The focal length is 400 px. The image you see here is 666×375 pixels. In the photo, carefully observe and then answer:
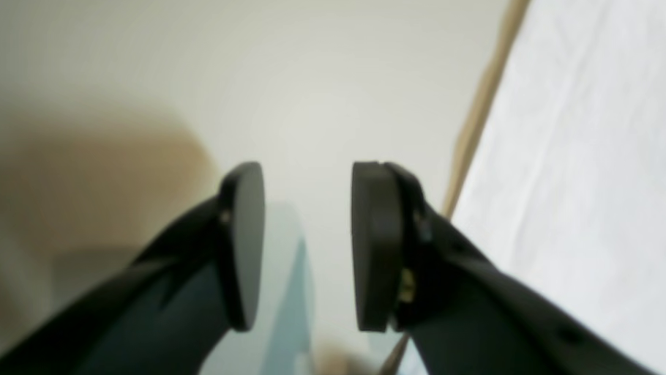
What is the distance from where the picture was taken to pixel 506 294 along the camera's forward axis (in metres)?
0.068

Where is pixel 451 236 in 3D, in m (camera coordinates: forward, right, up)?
(0.090, 0.026, -0.011)

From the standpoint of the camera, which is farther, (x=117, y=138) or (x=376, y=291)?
(x=117, y=138)

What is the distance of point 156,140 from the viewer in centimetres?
19.7

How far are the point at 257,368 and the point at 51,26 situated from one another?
0.209 m

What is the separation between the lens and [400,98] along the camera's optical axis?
19.3 centimetres

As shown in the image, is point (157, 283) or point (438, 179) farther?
point (438, 179)

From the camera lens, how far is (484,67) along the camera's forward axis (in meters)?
0.191

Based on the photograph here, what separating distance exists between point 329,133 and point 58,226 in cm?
14.2

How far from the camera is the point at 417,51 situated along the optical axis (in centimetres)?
19.6

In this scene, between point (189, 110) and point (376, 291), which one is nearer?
point (376, 291)

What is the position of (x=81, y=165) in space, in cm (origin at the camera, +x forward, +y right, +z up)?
(19.6, -12.7, 1.1)

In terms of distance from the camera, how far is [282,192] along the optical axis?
7.55 inches

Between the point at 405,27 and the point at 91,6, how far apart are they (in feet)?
0.541

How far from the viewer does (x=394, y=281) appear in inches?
3.49

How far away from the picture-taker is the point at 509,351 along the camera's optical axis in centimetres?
6.3

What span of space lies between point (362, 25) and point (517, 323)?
6.75 inches

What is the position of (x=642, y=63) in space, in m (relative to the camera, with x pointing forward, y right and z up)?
(0.186, 0.138, 0.055)

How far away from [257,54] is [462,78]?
3.95 inches

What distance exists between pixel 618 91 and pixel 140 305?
0.686 ft

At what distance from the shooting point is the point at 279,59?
201mm
